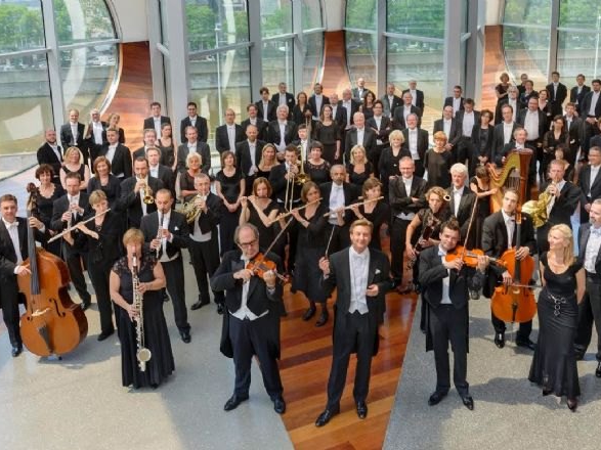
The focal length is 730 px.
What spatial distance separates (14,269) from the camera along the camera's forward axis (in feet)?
20.3

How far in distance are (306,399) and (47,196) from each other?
3.50 metres

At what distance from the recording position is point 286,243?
25.8 ft

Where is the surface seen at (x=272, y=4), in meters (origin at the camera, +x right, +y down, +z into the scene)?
(-0.61, -4.85, 16.13)

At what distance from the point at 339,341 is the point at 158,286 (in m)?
1.50

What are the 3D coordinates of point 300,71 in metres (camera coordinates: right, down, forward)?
(0.00, -3.61, 17.17)

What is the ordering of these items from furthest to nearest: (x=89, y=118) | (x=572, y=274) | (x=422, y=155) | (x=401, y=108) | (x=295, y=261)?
(x=89, y=118) → (x=401, y=108) → (x=422, y=155) → (x=295, y=261) → (x=572, y=274)

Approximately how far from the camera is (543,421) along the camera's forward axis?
5423mm

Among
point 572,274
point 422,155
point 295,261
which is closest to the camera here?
point 572,274

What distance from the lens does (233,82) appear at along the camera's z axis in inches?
530

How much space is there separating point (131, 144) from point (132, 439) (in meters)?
11.7

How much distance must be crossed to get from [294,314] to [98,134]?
5148 millimetres

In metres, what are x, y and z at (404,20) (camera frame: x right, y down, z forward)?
(2.27, -4.44, 15.92)

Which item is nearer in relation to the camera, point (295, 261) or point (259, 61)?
point (295, 261)

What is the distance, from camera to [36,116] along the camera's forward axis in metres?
14.2

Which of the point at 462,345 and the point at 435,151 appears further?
the point at 435,151

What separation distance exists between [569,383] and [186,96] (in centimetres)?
765

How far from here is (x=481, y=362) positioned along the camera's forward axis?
6.34 meters

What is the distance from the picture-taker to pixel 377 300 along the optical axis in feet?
17.5

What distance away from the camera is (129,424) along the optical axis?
555cm

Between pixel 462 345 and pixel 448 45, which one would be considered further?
pixel 448 45

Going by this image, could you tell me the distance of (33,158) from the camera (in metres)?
14.5

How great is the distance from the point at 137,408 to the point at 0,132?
376 inches
